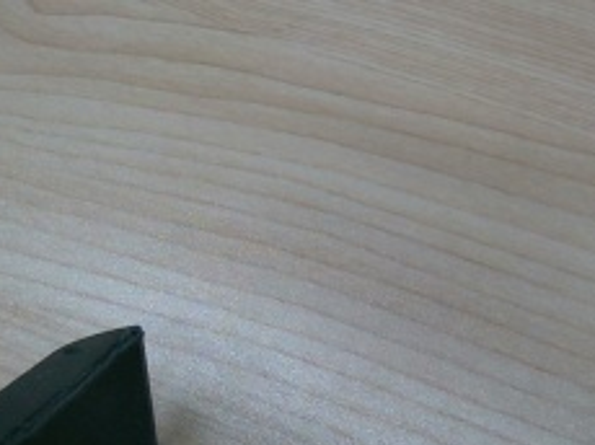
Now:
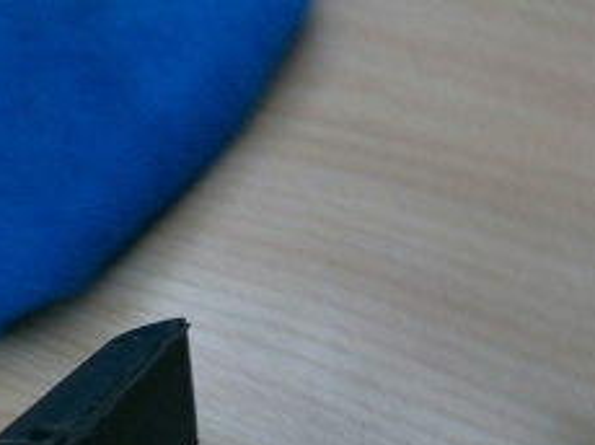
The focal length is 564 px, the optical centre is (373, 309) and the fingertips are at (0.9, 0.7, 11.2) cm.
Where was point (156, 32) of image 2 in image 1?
out of view
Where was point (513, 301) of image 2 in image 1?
[521, 299]
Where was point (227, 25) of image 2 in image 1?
out of view
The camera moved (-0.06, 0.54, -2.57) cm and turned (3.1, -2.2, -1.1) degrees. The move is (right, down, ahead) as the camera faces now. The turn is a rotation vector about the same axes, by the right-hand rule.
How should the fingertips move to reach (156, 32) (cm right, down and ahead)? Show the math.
In image 1: out of view, so can't triangulate
Depth by eye: about 15.8 cm
Right of the camera = (x - centre x) * depth / focal length = (156 - 373) * 15.8 / 564 = -6.1 cm
Down from the camera = (y - centre y) * depth / focal length = (32 - 309) * 15.8 / 564 = -7.8 cm
Offset = (right, down, depth) - fingertips = (-6.1, -7.8, 15.8) - (0.9, 0.7, 11.2) = (-7.0, -8.5, 4.6) cm
Between the fingers? no
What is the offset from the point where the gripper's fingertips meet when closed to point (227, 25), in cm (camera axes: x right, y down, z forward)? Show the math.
In image 1: out of view, so can't triangulate
Depth by eye: about 16.2 cm
Right of the camera = (x - centre x) * depth / focal length = (227 - 373) * 16.2 / 564 = -4.2 cm
Down from the camera = (y - centre y) * depth / focal length = (25 - 309) * 16.2 / 564 = -8.2 cm
Offset = (right, down, depth) - fingertips = (-4.2, -8.2, 16.2) - (0.9, 0.7, 11.2) = (-5.1, -8.9, 5.0) cm
Between the fingers? no
